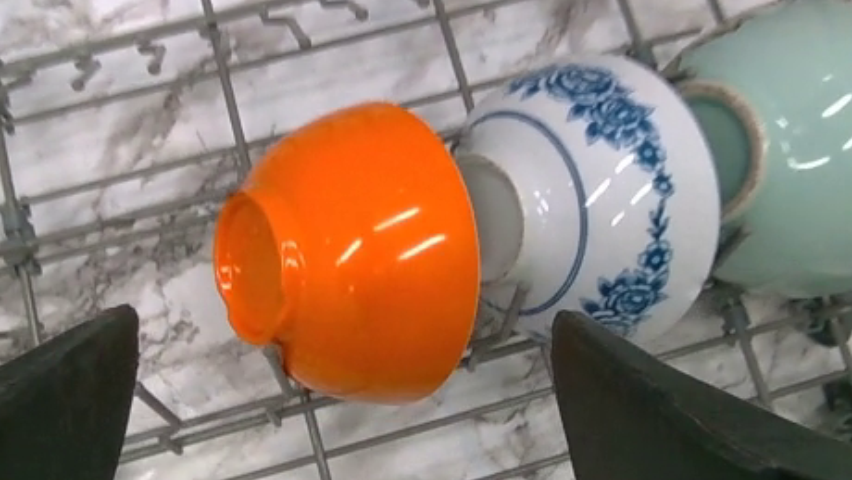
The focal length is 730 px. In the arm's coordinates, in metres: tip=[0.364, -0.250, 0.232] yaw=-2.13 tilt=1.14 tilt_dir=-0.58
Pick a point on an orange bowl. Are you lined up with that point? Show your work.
Orange bowl: at (347, 234)
Where the gripper would land if it went straight down: (349, 369)
Gap right in the image: about 0.000 m
Gap up in the image: about 0.042 m
Image right, in the arm's axes = (cos(yaw), sin(yaw)) = (cos(-2.13), sin(-2.13)) = (-0.531, -0.848)
Image up, in the arm's axes = (-sin(yaw), cos(yaw)) = (0.848, -0.531)
Move = gap right * image right + gap up * image up = 0.000 * (-0.531, -0.848) + 0.042 * (0.848, -0.531) = (0.036, -0.022) m
Goal = tip + move = (0.364, -0.250) + (0.036, -0.022) = (0.400, -0.272) m
Distance to move = sqrt(0.036^2 + (-0.022)^2) = 0.042 m
Lined up (within 0.02 m)? 0.042 >= 0.02, so no
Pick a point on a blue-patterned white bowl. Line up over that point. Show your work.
Blue-patterned white bowl: at (582, 160)
Where the gripper would land if it went straight down: (349, 369)
Gap right in the image: about 0.077 m
Gap up in the image: about 0.066 m
Image right, in the arm's axes = (cos(yaw), sin(yaw)) = (cos(-2.13), sin(-2.13)) = (-0.531, -0.848)
Image up, in the arm's axes = (-sin(yaw), cos(yaw)) = (0.848, -0.531)
Move = gap right * image right + gap up * image up = 0.077 * (-0.531, -0.848) + 0.066 * (0.848, -0.531) = (0.015, -0.100) m
Goal = tip + move = (0.364, -0.250) + (0.015, -0.100) = (0.379, -0.350) m
Distance to move = sqrt(0.015^2 + (-0.100)^2) = 0.101 m
Lined up before moving (within 0.02 m)? 0.101 >= 0.02, so no
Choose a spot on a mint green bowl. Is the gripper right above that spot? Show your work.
Mint green bowl: at (825, 110)
Where the gripper would land if it went straight down: (349, 369)
Gap right in the image: about 0.161 m
Gap up in the image: about 0.083 m
Image right, in the arm's axes = (cos(yaw), sin(yaw)) = (cos(-2.13), sin(-2.13)) = (-0.531, -0.848)
Image up, in the arm's axes = (-sin(yaw), cos(yaw)) = (0.848, -0.531)
Move = gap right * image right + gap up * image up = 0.161 * (-0.531, -0.848) + 0.083 * (0.848, -0.531) = (-0.015, -0.181) m
Goal = tip + move = (0.364, -0.250) + (-0.015, -0.181) = (0.349, -0.431) m
Distance to move = sqrt((-0.015)^2 + (-0.181)^2) = 0.182 m
Lined up (within 0.02 m)? 0.182 >= 0.02, so no
